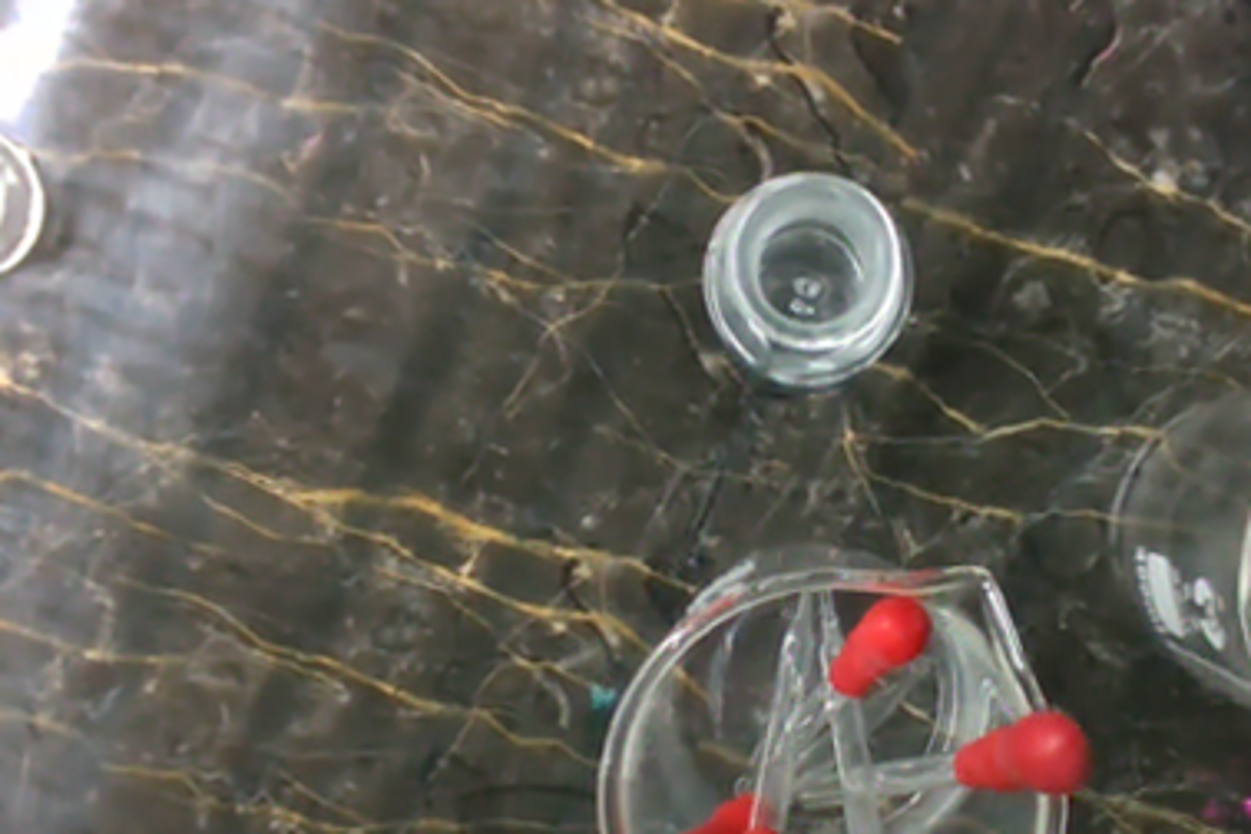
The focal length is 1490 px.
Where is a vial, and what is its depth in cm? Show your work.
Position in the image: (805, 256)
Opposite edges: (760, 186), (854, 372)
Apparent size = √((854 − 760)² + (372 − 186)²) = 208 px
Real size ≈ 4.3 cm
Distance from the camera = focal length × real size / apparent size = 1490 × 4.3 / 208 = 30.8 cm
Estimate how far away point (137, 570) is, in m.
0.372
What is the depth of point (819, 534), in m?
0.372
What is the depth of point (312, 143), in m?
0.367
